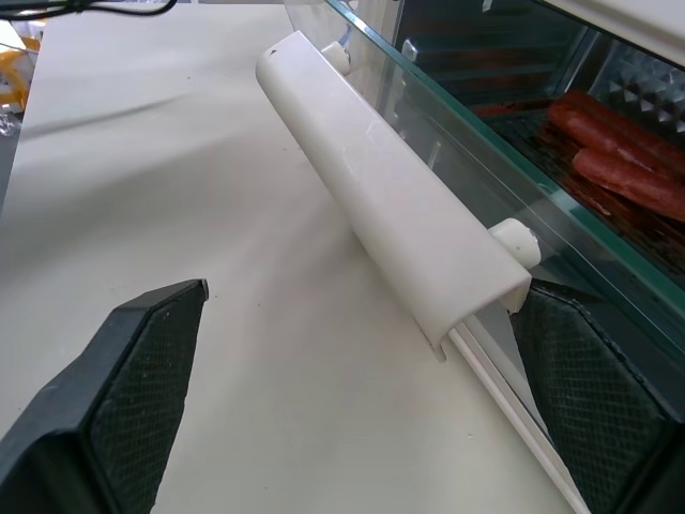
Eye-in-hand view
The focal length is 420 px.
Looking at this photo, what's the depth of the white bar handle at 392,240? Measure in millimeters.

94 mm

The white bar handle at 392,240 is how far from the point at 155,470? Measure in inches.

2.5 in

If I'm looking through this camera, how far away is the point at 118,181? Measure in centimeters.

29.7 cm

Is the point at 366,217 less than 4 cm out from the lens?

no

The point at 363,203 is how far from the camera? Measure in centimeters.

10.1 cm

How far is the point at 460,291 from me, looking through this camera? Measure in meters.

0.083 m

